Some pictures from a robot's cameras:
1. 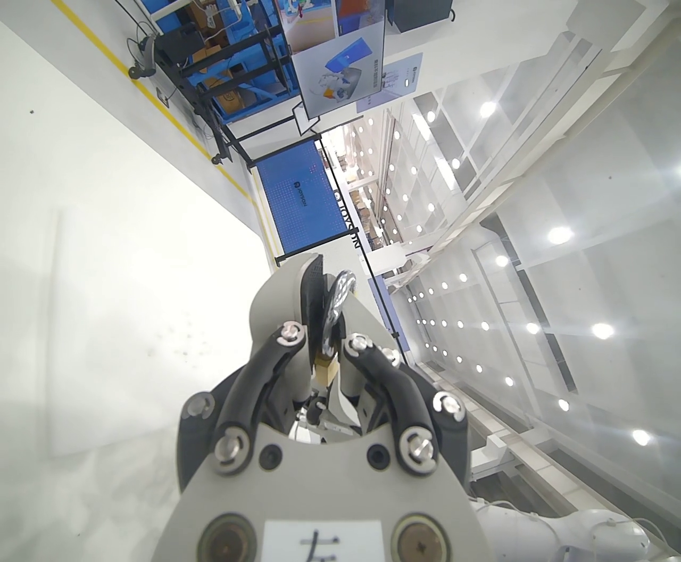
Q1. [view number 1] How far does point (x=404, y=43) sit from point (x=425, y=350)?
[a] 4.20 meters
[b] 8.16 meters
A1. [b]

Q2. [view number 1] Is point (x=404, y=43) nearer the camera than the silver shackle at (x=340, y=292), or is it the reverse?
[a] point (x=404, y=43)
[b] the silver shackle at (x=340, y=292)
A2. [b]

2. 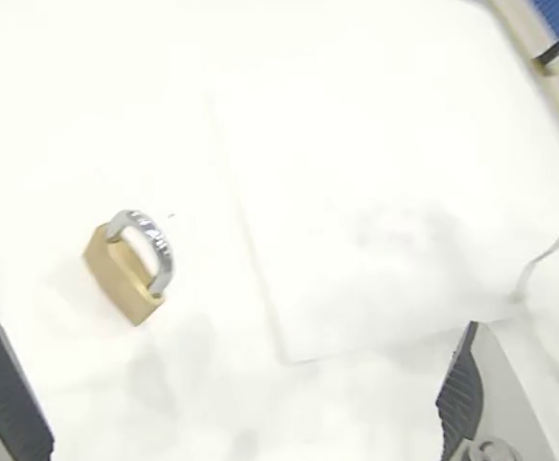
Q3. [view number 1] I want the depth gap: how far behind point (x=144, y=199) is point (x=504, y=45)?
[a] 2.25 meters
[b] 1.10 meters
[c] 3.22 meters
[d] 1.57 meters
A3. [a]

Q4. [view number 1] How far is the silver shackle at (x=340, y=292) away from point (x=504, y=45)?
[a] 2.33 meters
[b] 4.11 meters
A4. [b]

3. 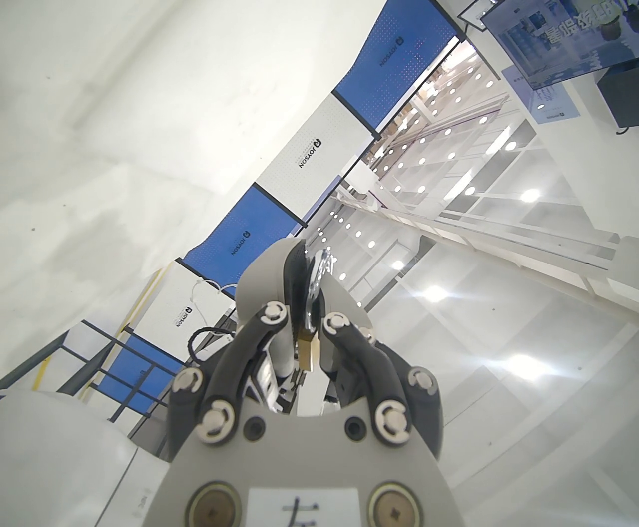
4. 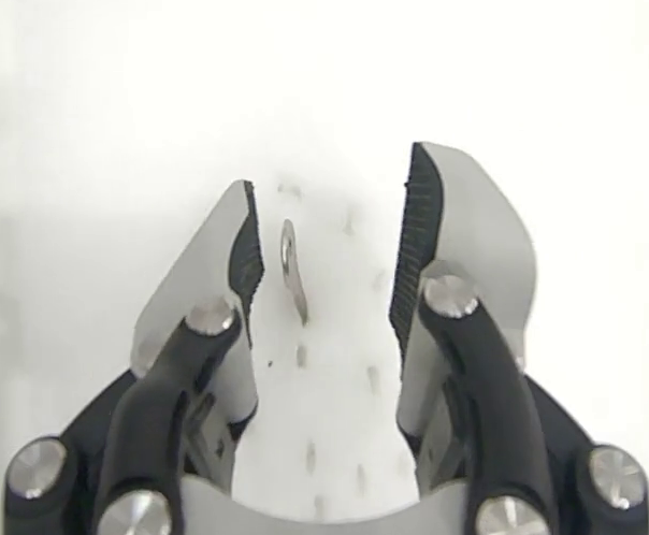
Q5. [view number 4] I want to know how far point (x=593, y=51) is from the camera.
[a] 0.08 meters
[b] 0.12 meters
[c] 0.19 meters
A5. [c]

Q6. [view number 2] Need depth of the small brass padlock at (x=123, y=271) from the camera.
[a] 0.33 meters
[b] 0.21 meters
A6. [b]

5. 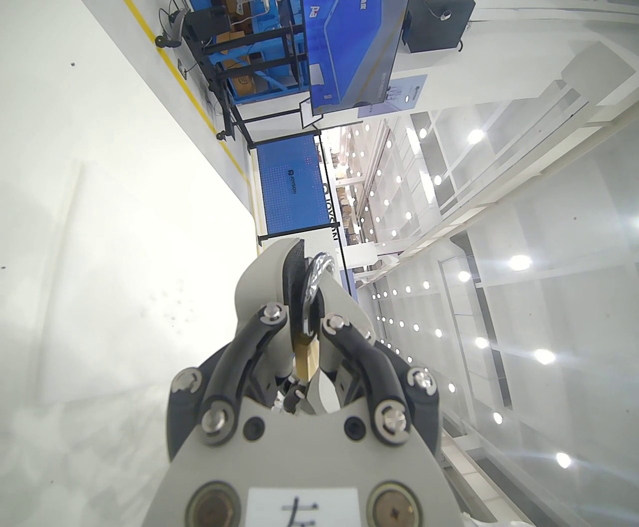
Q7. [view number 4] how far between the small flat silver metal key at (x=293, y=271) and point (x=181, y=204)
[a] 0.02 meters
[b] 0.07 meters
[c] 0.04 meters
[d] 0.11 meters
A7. [c]

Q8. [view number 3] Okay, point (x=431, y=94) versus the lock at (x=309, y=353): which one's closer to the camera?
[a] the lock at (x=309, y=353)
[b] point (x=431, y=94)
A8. [a]

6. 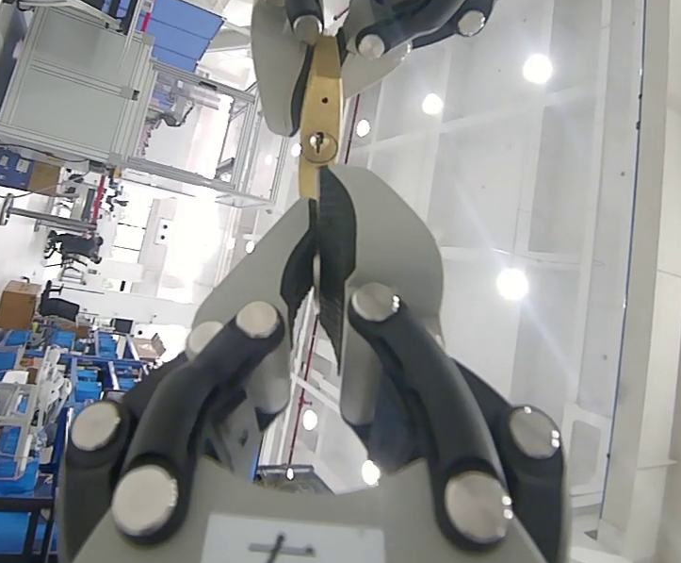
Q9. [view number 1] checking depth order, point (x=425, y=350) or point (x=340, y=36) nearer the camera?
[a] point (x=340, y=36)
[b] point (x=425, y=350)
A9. [a]

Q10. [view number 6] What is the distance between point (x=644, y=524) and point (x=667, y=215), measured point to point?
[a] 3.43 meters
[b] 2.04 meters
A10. [b]

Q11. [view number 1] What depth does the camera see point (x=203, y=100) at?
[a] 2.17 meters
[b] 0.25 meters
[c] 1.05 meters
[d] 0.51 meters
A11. [a]

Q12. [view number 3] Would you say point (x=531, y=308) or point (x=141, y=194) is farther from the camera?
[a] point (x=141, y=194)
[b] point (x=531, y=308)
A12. [b]

